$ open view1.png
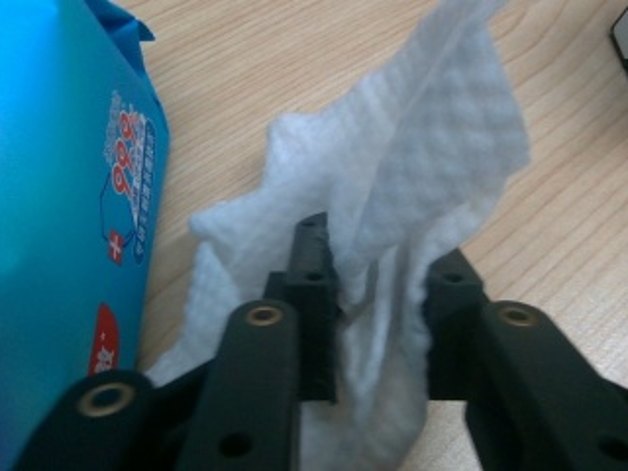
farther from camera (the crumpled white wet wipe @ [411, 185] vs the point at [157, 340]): The point at [157, 340].
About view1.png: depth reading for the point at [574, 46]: 14.6 centimetres.
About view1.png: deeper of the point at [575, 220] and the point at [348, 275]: The point at [575, 220].
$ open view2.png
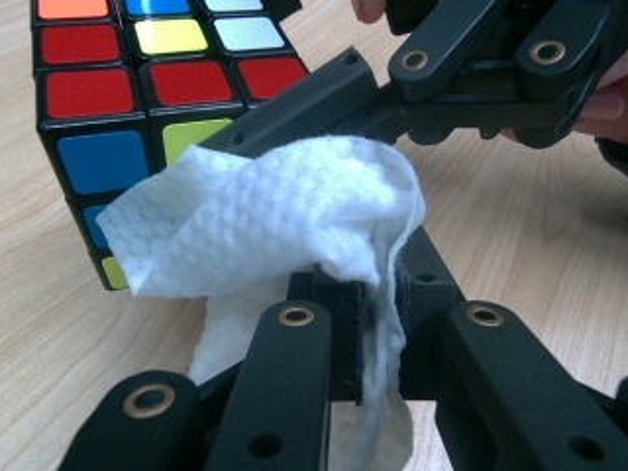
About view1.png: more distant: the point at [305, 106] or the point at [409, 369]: The point at [305, 106].
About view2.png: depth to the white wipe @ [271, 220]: 7.5 centimetres.
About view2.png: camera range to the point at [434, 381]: 8.0 centimetres.
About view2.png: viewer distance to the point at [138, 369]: 14.7 centimetres.
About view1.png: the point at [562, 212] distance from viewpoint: 12.3 centimetres.
